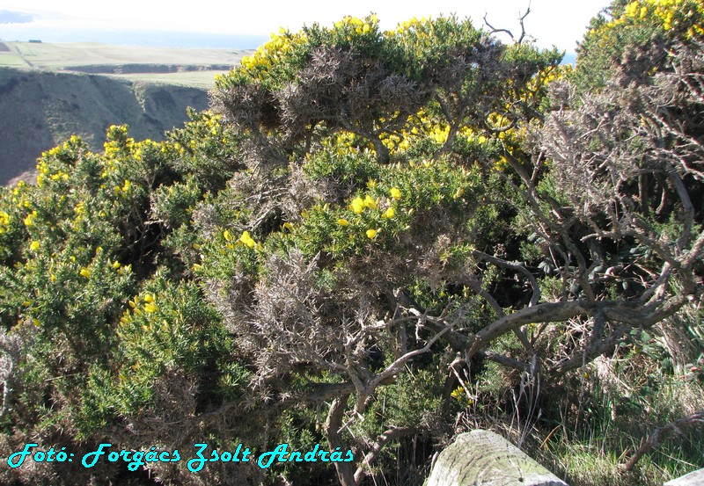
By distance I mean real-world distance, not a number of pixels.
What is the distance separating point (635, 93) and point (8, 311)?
169 inches

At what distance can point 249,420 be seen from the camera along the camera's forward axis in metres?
2.57

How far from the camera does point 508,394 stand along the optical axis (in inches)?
144

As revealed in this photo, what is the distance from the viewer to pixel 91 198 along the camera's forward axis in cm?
505

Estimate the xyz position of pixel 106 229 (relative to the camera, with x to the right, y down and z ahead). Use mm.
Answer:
(-2034, -110, 4180)

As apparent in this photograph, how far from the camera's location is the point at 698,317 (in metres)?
3.76

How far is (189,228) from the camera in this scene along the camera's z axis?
13.9 feet

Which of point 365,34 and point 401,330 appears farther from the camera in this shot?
point 365,34

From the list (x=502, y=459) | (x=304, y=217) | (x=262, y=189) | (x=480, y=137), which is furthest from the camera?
(x=480, y=137)

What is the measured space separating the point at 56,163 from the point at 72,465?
5.01m

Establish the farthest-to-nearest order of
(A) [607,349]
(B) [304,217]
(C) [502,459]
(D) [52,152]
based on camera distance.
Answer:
(D) [52,152] → (A) [607,349] → (B) [304,217] → (C) [502,459]

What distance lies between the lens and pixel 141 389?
2229mm

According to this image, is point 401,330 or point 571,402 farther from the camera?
point 571,402

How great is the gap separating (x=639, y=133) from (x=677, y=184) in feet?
1.87

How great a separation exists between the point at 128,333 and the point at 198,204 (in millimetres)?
1769

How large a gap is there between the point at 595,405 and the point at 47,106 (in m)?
28.2

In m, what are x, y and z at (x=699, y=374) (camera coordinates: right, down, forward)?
(2.34, 0.89, 3.40)

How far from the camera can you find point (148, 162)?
18.8 feet

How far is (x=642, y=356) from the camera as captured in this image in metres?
3.86

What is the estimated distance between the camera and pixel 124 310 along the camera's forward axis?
317cm

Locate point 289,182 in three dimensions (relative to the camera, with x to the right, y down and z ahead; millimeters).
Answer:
(-408, -399, 3311)

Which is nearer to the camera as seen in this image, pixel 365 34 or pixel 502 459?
pixel 502 459

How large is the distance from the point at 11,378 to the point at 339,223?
193cm
